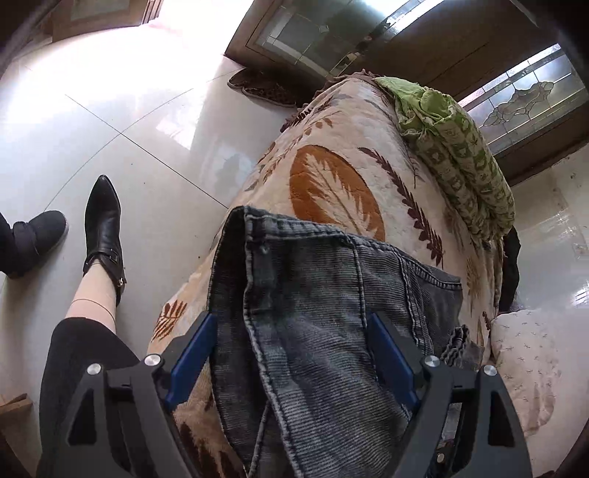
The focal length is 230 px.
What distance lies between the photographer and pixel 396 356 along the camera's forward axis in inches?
2.94

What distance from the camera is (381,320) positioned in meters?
0.097

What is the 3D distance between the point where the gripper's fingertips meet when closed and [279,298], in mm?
29

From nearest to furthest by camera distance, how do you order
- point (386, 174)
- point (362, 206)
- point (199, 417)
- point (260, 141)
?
point (199, 417), point (362, 206), point (386, 174), point (260, 141)

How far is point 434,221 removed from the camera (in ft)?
1.043

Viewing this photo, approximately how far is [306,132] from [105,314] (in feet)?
1.283

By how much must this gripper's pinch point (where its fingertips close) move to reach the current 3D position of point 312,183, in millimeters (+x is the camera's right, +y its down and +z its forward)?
(21, -103, 84)

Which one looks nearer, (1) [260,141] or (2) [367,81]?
(2) [367,81]

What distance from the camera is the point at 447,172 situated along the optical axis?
37.1 cm

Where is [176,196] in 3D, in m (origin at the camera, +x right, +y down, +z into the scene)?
(-0.303, -0.149, 0.533)

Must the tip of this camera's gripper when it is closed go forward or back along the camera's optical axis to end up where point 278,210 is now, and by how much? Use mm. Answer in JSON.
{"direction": "forward", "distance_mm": 69}

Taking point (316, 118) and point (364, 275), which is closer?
point (364, 275)

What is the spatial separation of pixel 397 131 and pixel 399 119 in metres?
0.037

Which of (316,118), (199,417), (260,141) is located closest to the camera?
(199,417)

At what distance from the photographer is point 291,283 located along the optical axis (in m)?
0.110

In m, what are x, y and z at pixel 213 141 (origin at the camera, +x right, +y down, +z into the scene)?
(-0.251, -0.362, 0.640)

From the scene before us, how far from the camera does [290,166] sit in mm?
240

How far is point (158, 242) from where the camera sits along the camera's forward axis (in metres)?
0.480

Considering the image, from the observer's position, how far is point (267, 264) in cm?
10.3

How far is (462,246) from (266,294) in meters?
0.508

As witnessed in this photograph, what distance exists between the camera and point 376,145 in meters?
0.292

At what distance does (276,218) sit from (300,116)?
23.03 inches

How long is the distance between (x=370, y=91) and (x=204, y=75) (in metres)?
0.755

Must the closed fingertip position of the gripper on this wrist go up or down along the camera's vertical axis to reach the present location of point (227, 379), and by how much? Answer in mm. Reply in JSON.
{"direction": "down", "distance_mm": 27}

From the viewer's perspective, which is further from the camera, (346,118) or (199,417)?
(346,118)

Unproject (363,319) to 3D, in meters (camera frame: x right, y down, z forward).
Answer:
(0.039, 0.036, 0.113)

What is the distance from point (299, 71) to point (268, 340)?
1.201 metres
